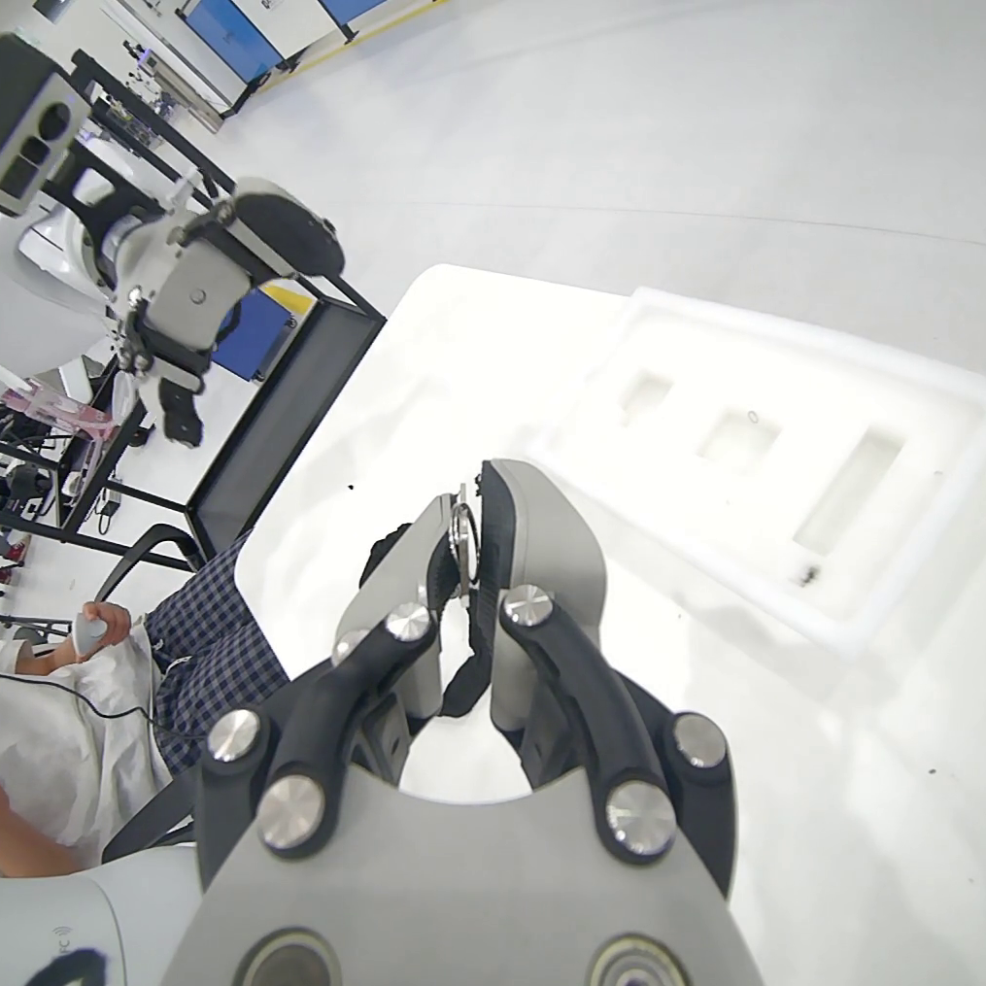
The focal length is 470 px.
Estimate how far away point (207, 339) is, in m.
0.267
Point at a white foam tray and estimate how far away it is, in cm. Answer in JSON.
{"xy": [802, 460], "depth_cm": 33.5}
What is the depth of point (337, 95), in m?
3.225
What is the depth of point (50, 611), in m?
2.830
